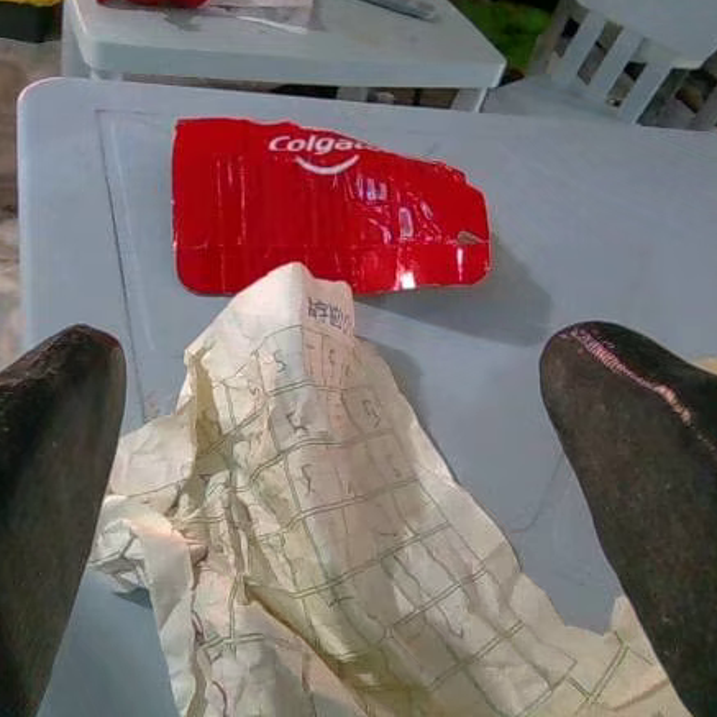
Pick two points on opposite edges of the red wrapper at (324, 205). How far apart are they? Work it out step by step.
True span ≈ 10.9 cm
Edges: (174, 205), (484, 205)
Apparent span = 484 - 174 = 310 px
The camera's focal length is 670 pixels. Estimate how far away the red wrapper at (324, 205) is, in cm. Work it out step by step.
Depth = focal length × true span / apparent span = 670 × 10.9 / 310 = 23.6 cm
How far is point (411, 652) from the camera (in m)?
0.150
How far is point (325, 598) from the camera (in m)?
0.148
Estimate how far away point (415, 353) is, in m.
0.228
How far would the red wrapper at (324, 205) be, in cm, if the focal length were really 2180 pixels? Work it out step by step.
Depth = focal length × true span / apparent span = 2180 × 10.9 / 310 = 76.7 cm
